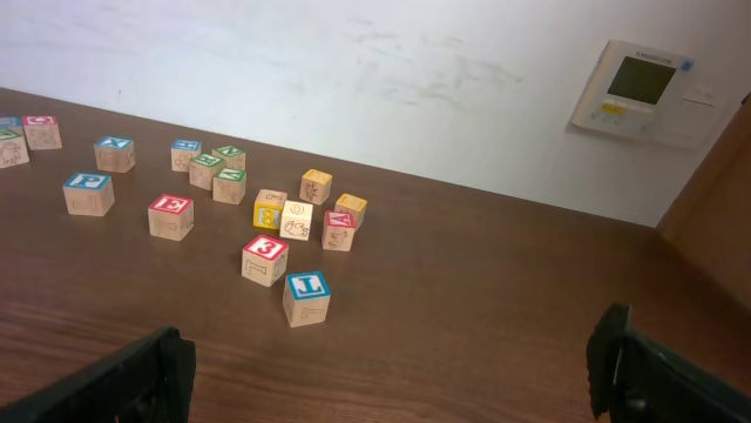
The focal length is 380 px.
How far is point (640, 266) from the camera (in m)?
0.542
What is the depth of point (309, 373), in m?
0.277
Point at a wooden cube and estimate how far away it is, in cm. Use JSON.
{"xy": [306, 299], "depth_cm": 29.8}
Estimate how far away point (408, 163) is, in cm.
62.5
